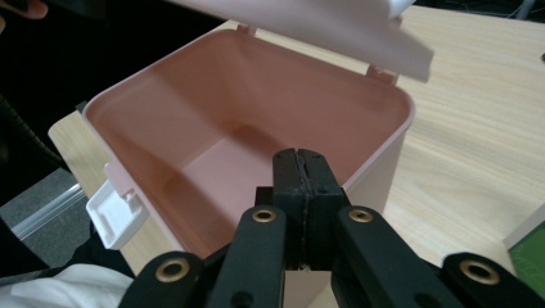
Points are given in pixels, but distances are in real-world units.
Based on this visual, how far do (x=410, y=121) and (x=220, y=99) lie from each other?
0.224 metres

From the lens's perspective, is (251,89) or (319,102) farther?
(251,89)

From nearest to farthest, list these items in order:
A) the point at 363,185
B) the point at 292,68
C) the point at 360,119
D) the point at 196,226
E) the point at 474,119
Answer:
the point at 363,185 → the point at 360,119 → the point at 292,68 → the point at 196,226 → the point at 474,119

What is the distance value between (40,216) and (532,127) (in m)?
1.446

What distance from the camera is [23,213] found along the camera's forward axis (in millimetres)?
1115

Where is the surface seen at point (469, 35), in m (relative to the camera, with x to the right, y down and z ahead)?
(0.297, -0.178, 0.416)

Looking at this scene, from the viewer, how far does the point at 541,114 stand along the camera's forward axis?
0.297m

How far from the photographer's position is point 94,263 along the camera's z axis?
1.078 ft

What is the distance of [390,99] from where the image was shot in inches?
7.19

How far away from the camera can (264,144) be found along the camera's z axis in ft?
1.107

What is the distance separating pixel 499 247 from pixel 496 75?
24.0 cm

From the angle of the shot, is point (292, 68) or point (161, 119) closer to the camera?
point (292, 68)

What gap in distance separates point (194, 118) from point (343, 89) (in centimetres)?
17.5

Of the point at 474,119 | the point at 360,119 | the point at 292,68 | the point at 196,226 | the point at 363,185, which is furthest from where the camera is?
the point at 474,119

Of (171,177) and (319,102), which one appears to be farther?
(171,177)

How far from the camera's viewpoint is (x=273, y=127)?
336 millimetres

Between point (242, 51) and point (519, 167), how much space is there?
0.288 meters

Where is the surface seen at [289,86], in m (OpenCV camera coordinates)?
(0.016, -0.062, 0.257)

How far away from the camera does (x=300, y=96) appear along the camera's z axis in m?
0.256

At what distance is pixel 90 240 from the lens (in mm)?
363

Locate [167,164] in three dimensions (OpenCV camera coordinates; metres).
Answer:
(-0.118, 0.013, 0.316)

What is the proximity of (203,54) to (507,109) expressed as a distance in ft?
1.107

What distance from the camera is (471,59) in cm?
37.8
